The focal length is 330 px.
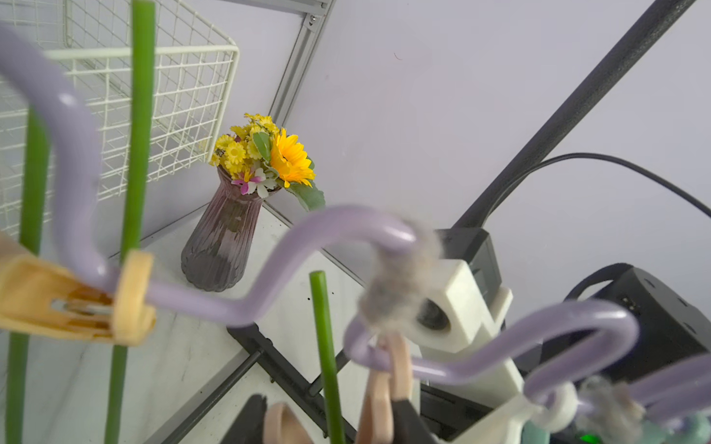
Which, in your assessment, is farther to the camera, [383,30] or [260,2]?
[383,30]

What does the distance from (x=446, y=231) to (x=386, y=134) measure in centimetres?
51.6

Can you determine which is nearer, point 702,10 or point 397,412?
point 397,412

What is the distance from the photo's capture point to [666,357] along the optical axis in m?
0.162

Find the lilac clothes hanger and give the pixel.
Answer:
(74, 112)

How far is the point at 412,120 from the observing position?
617 millimetres

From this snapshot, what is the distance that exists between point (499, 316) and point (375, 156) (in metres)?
0.548

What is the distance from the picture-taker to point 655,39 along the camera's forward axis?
0.206 metres

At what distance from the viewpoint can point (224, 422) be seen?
15.88 inches

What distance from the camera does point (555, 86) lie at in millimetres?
533

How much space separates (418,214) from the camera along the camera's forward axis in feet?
2.251

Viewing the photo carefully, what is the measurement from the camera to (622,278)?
0.595 ft

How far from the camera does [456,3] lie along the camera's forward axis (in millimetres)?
529

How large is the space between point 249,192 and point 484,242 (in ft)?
1.023

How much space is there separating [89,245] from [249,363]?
1.476ft

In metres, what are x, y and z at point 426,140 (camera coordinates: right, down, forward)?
(0.129, -0.142, 0.624)

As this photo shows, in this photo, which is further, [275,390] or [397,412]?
[275,390]

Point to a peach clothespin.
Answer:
(59, 299)

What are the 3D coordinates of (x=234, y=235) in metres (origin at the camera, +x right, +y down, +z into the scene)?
(-0.183, 0.019, 0.479)

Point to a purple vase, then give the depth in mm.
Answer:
[226,238], 474 mm
